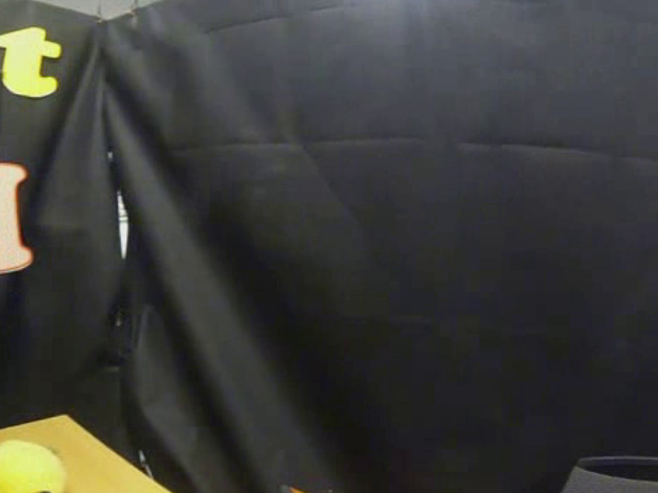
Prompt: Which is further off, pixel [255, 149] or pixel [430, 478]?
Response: Pixel [255, 149].

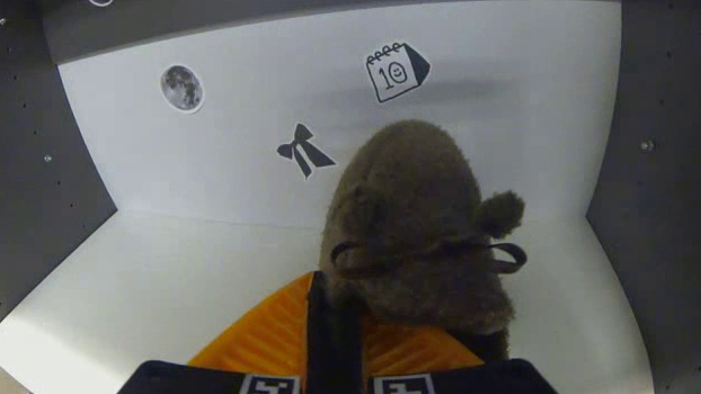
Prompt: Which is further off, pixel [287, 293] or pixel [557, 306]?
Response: Pixel [557, 306].

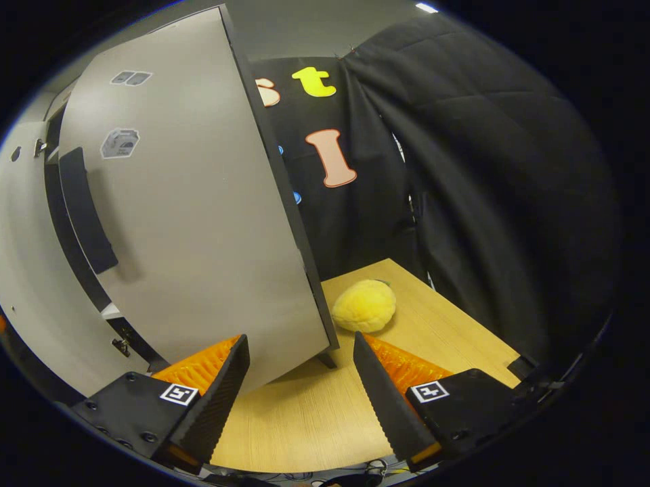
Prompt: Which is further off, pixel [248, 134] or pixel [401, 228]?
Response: Pixel [401, 228].

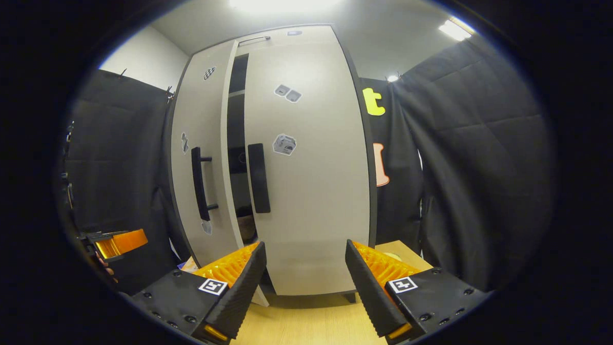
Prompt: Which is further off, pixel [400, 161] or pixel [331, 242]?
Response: Pixel [400, 161].

